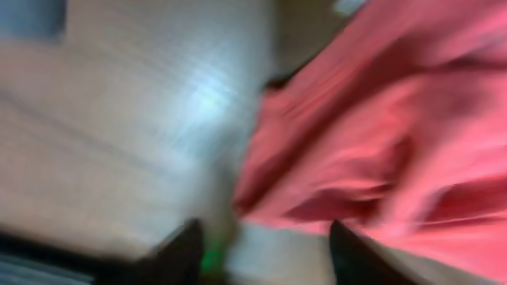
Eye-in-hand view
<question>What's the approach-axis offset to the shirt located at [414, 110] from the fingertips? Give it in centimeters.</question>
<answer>approx. 8.1 centimeters</answer>
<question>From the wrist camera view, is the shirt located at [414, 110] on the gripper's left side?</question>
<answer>no</answer>
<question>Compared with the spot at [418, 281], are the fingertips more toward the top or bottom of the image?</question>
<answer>top</answer>
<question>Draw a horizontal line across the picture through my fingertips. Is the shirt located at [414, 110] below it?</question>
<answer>no</answer>
